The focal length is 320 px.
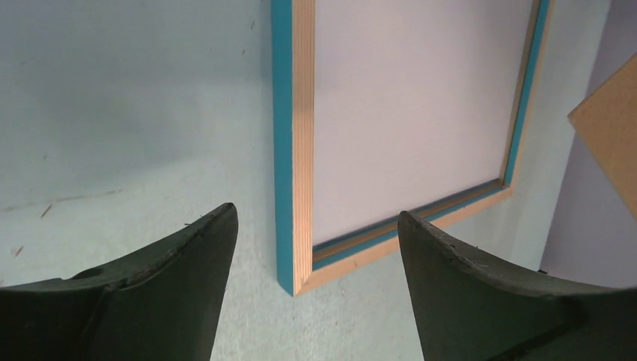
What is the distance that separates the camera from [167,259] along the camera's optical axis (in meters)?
0.088

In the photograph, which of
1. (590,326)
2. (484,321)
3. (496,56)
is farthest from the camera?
(496,56)

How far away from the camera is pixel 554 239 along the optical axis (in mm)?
680

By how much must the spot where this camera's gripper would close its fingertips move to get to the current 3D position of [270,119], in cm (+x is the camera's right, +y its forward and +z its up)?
(-2.7, 4.0, 5.4)

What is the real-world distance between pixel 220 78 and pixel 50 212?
0.097m

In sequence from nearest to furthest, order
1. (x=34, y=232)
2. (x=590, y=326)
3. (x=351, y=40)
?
(x=590, y=326)
(x=34, y=232)
(x=351, y=40)

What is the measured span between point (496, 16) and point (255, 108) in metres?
0.270

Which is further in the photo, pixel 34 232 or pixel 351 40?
pixel 351 40

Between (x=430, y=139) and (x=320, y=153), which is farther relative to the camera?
(x=430, y=139)

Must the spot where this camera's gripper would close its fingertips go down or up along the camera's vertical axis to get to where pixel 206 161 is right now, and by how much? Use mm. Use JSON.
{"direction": "up", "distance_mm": 29}

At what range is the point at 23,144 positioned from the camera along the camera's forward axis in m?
0.126

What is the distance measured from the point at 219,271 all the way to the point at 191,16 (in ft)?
0.385

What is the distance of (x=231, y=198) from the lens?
18.8 cm

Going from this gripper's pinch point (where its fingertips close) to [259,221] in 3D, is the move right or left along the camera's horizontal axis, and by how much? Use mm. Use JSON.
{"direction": "left", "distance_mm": 37}

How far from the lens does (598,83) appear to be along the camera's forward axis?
0.567 meters

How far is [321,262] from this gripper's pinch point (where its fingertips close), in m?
0.091

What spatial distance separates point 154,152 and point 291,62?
0.274 ft

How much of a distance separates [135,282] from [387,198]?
228mm

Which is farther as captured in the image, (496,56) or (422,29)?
(496,56)

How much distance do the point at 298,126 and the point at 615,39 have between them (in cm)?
65.8

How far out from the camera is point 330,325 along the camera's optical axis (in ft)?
0.912

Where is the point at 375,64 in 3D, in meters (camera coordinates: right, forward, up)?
(0.040, 0.228, 0.083)

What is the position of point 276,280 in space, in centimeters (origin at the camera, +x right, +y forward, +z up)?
(-3.1, 22.6, -6.9)

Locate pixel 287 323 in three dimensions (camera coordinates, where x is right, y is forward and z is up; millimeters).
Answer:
(-25, 244, -108)

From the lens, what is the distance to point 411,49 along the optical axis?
0.810 feet

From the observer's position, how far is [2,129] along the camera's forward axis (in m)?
0.121

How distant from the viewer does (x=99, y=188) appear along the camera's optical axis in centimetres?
14.6
